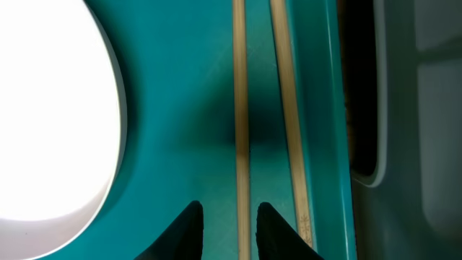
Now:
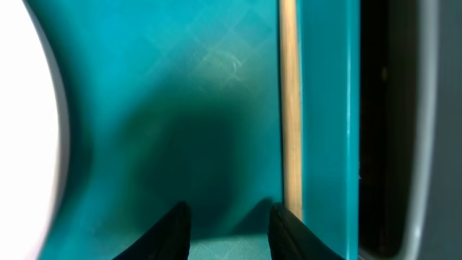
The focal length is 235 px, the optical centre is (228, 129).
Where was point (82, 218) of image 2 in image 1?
[140, 156]
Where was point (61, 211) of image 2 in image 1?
[127, 151]
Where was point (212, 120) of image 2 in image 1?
[223, 77]
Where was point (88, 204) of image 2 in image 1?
[143, 145]
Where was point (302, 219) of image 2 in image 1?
[303, 151]
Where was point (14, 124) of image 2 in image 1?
[93, 93]
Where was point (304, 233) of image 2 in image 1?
on the gripper
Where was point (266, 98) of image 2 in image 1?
[265, 53]
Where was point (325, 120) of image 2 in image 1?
[314, 65]
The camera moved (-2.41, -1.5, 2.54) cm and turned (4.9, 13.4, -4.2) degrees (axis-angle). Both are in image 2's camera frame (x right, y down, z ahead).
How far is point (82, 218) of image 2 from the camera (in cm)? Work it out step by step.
Match in image 1: (140, 156)
Lens distortion: small
With the camera's turn undone = (140, 156) rotated by (-4.9, -13.4, 4.2) degrees = (65, 172)
Parallax in y = 172 - 218 = -46 px
Pixels from centre = 172 - 129 = 43 px
Depth = (focal length * move down - pixels from centre * move ahead) / parallax = (235 * (-1.5) - 43 * 2.54) / (-46) = (-352.5 - 109.22) / (-46) = -461.72 / (-46) = 10.0 cm
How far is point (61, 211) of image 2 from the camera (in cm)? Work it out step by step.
Match in image 1: (127, 151)
Lens distortion: small
With the camera's turn undone = (127, 151) rotated by (-4.9, -13.4, 4.2) degrees = (49, 165)
Parallax in y = 165 - 211 = -46 px
Pixels from centre = 165 - 129 = 36 px
Depth = (focal length * move down - pixels from centre * move ahead) / parallax = (235 * (-1.5) - 36 * 2.54) / (-46) = (-352.5 - 91.44) / (-46) = -443.94 / (-46) = 9.7 cm
